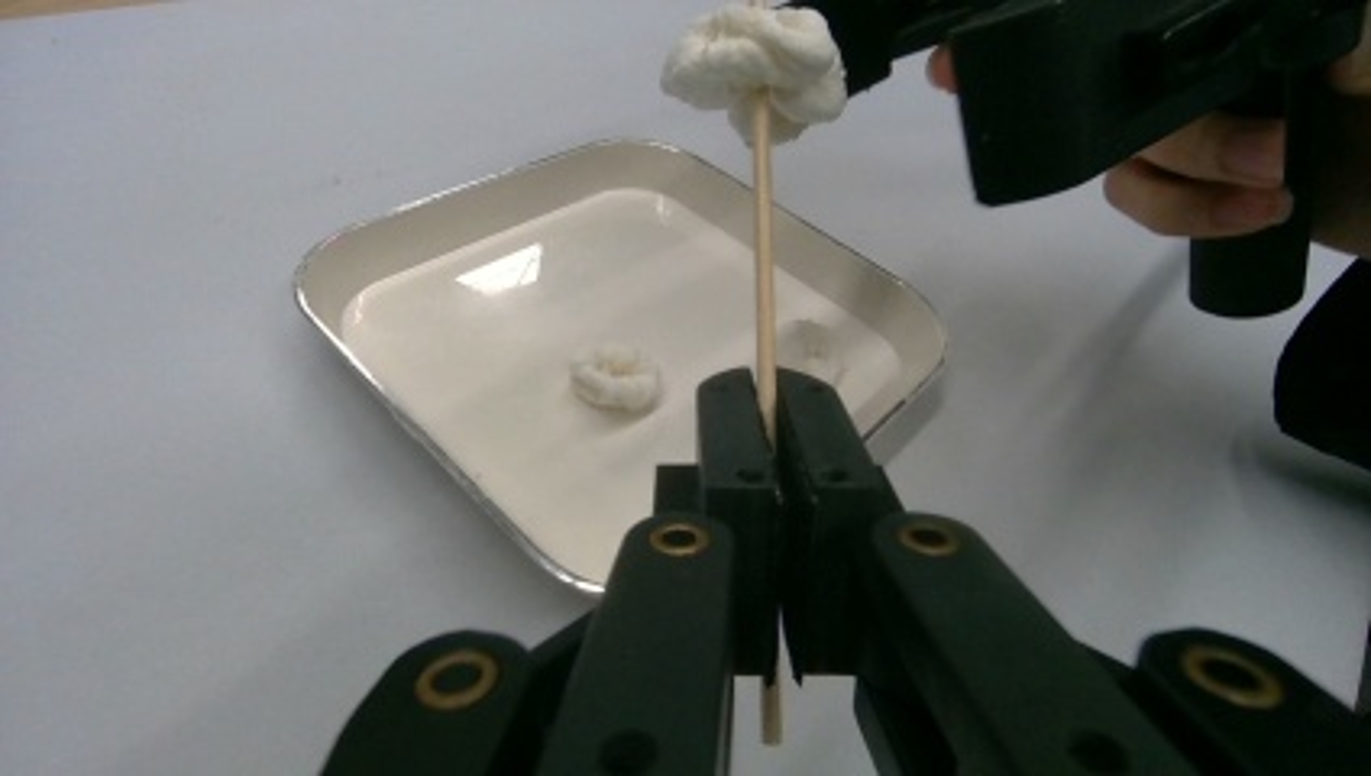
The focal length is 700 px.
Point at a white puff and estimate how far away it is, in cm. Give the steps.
Pixel: (615, 376)
Edge pixels: (573, 376), (658, 376)
Span in pixels = 658 - 573 = 85 px
True span ~ 2.3 cm
Distance = focal length * true span / span in pixels = 700 * 2.3 / 85 = 18.9 cm
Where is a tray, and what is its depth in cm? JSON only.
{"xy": [583, 250], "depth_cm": 24.3}
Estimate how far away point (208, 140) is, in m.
0.258
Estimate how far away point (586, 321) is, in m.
0.218
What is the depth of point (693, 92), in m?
0.147
